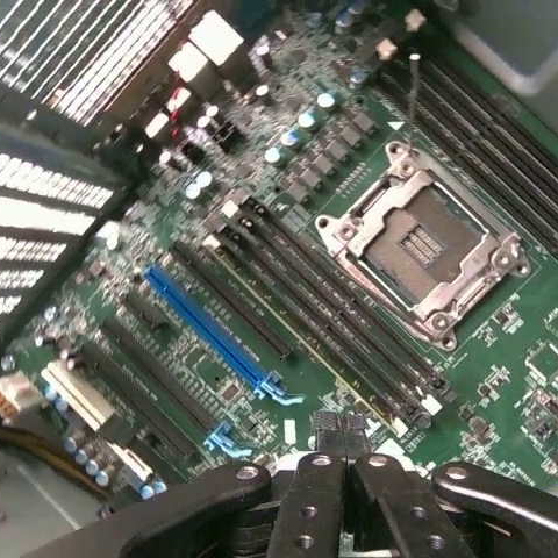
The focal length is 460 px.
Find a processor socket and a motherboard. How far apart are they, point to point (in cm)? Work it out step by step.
Processor socket: pixel (419, 241), depth ≈ 24.9 cm
Motherboard: pixel (370, 250), depth ≈ 25.0 cm
Offset across the image ≈ 2.7 cm
Depth offset = 25.0 - 24.9 = 0.1 cm
Total distance = sqrt(offset across the image^2 + depth offset^2) = sqrt(2.7^2 + 0.1^2) = 2.7 cm
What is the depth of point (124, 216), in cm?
26.7
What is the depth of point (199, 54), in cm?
23.2
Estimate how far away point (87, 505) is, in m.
0.262
